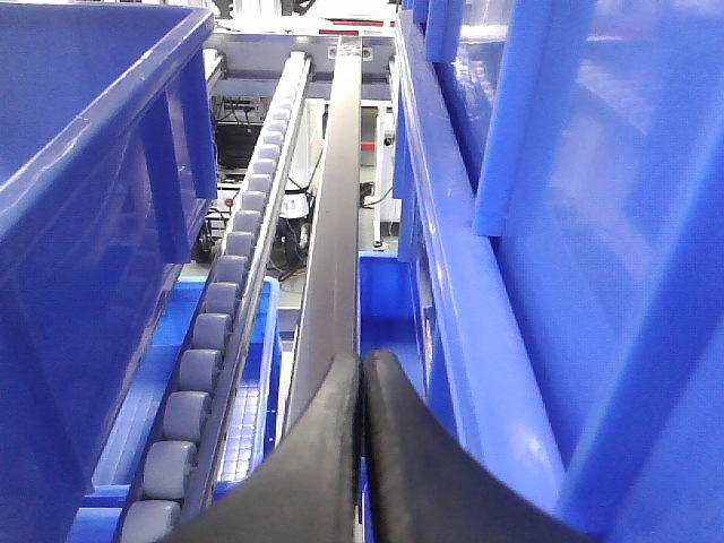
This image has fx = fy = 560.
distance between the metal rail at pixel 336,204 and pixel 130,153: 21.8 centimetres.
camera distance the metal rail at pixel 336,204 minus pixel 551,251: 36.9 centimetres.
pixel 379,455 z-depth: 8.2 centimetres.
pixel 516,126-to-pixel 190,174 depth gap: 29.8 centimetres.
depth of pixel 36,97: 48.3 centimetres.
